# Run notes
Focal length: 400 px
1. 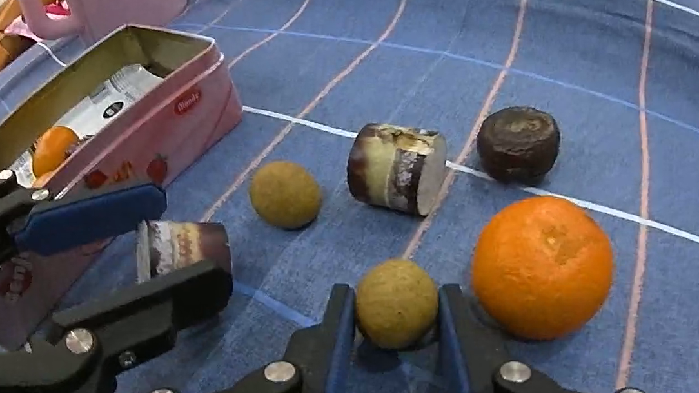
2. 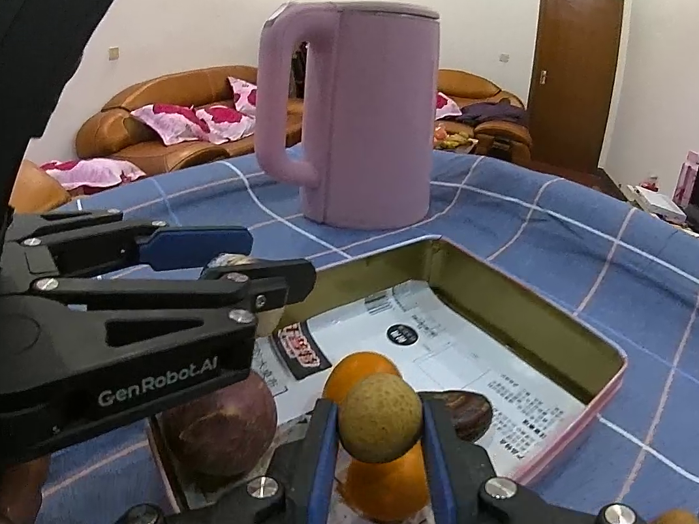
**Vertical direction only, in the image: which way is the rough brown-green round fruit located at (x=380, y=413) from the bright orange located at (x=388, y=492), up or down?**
Up

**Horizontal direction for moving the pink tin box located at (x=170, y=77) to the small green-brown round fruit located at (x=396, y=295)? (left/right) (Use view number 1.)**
Right

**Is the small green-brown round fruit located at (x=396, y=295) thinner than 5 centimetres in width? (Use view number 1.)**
Yes

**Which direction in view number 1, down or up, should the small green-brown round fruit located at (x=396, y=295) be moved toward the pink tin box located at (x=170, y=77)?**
Up

